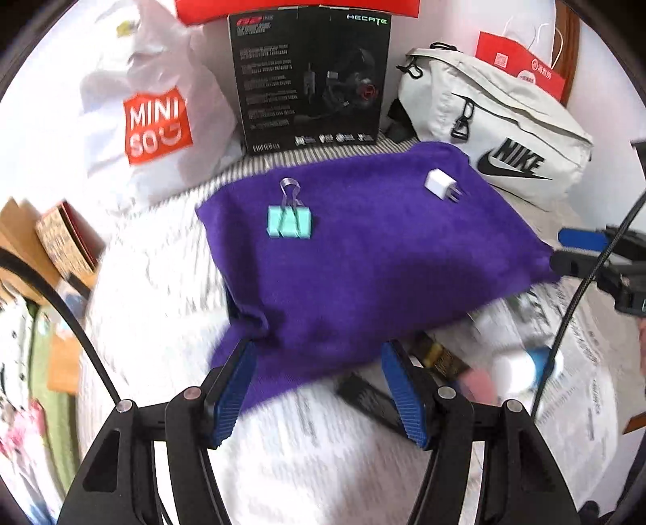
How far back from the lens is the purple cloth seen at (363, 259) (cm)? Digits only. 22.6
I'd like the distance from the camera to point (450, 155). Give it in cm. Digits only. 28.5
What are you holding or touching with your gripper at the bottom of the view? Nothing that I can see.
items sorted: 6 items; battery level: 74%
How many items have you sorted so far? I have sorted 6 items so far.
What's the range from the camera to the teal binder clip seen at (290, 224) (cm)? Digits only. 23.7
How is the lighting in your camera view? The scene is brightly lit, with some pale areas looking washed out.
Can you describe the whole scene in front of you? A purple cloth lies on a pale surface partly covered with printed paper, with a binder clip and a white plug adapter on top of it. Behind it are a white plastic bag with a red logo, a black headset box and a white Nike bag, with some red items near the top. Several small items lie on the paper at the right, and more clutter is visible at the left.
